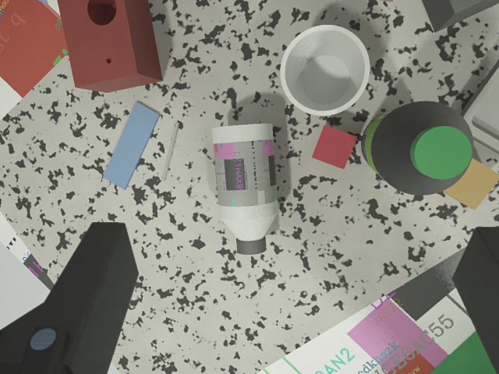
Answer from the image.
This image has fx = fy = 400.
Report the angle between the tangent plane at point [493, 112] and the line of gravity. 90°
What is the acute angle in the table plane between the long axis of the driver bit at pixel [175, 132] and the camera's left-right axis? 74°
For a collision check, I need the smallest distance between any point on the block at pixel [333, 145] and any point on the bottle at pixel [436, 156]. 0.006 m
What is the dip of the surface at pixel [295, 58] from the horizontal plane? 82°
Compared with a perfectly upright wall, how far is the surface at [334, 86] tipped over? 90°
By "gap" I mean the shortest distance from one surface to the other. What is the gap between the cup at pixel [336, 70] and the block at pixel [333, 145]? 0.011 m
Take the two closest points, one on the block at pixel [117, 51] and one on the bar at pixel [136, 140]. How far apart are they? 0.016 m
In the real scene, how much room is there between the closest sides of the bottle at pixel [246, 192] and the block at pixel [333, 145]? 0.036 m
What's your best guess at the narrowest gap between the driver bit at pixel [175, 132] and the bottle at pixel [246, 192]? 0.051 m
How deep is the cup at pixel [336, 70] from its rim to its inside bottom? 0.060 m
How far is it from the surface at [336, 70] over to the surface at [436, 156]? 0.192 m
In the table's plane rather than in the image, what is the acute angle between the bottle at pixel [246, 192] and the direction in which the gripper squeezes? 85°
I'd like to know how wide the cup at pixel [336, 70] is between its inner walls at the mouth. 0.066 m
